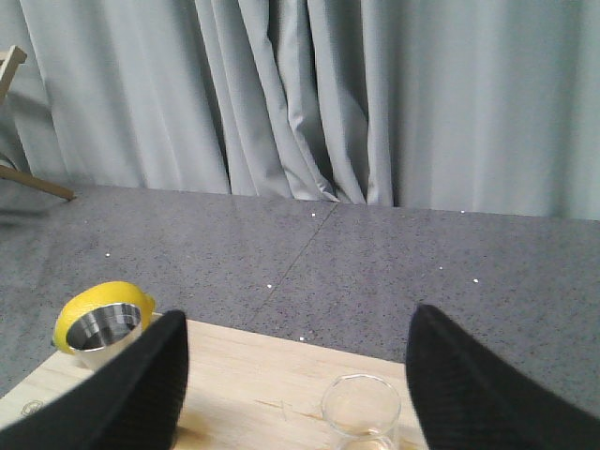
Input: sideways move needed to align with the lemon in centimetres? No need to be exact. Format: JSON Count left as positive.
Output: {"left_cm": 18}
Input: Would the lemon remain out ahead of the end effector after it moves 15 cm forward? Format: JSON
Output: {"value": true}
